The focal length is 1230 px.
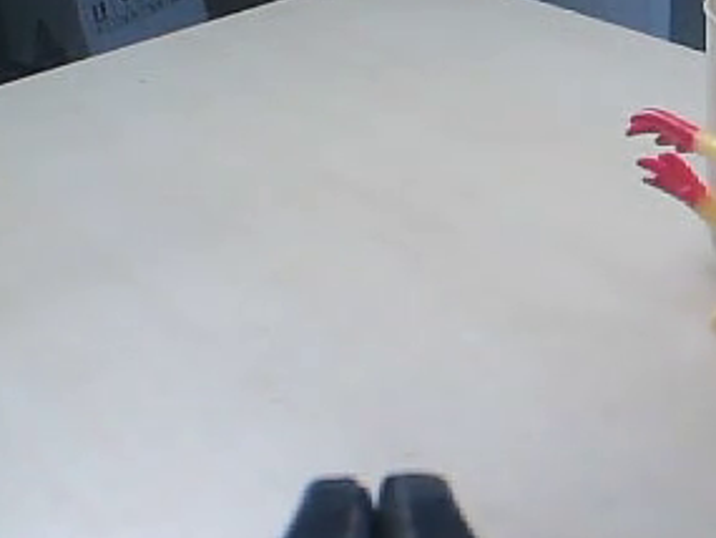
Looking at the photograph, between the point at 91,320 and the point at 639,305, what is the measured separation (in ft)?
0.989

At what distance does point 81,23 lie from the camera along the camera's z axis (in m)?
1.803

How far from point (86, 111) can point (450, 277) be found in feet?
1.269

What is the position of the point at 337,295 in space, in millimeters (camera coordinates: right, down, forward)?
(-11, 15, 693)

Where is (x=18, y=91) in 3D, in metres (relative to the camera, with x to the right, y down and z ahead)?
(-0.274, -0.143, 1.002)

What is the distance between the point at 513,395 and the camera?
1.974 feet

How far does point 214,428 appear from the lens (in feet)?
1.975

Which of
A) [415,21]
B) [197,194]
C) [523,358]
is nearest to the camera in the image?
[523,358]

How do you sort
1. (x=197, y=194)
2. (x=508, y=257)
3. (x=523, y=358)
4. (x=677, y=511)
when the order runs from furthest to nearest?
(x=197, y=194), (x=508, y=257), (x=523, y=358), (x=677, y=511)

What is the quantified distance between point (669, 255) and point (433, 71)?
0.323 meters

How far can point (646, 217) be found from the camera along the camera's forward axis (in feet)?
2.424

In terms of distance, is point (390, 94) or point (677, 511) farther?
point (390, 94)

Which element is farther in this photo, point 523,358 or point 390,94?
point 390,94

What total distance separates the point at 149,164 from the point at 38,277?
14.9cm

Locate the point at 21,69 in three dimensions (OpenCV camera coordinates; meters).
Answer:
(-0.555, -0.330, 2.046)

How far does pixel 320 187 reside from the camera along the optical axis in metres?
0.809

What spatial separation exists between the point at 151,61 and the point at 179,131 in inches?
5.90

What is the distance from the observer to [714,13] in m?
0.639

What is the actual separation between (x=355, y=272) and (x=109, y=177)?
0.748 feet

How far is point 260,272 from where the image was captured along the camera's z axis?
0.722 meters

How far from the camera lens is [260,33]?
1067 millimetres

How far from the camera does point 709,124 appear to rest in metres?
0.651

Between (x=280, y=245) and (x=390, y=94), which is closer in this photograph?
(x=280, y=245)
